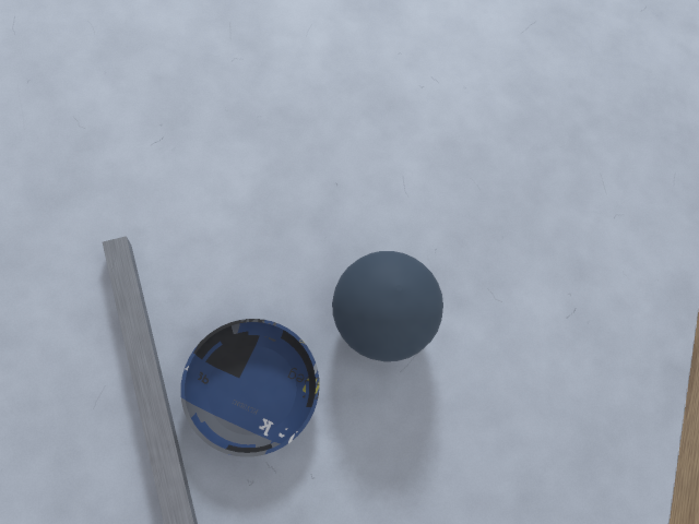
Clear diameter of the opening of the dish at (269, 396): 3 in
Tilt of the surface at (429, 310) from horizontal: 41 degrees
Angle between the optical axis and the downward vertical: 23 degrees
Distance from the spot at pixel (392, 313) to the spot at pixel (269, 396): 4 in
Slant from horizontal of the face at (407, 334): 48 degrees
